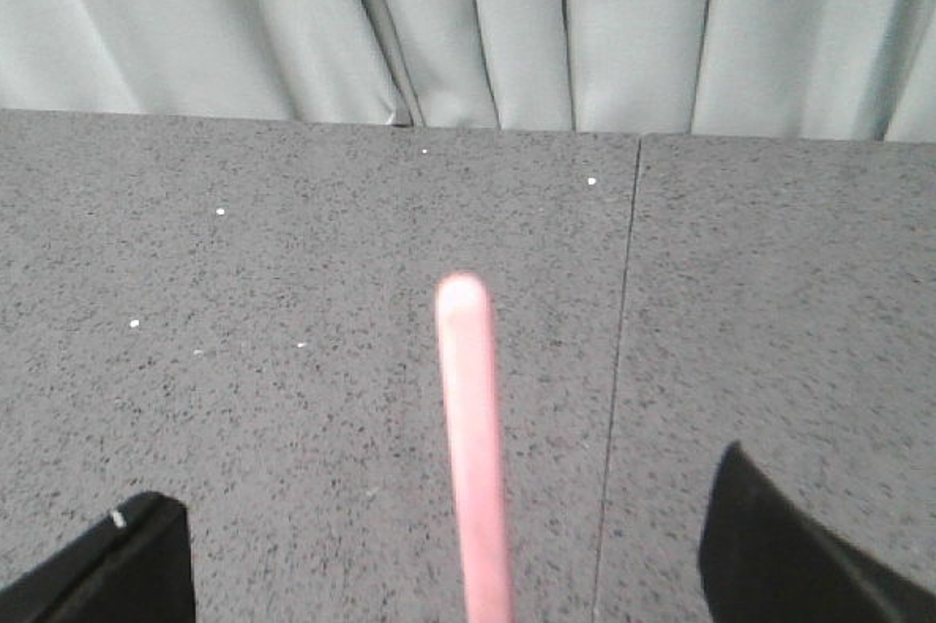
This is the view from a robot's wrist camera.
**move needed by the fingertips to reach the pale pink chopstick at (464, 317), gripper frame
Measure in centimetres.**
right by 0.2 centimeters, then up by 3.7 centimeters, then back by 0.4 centimeters

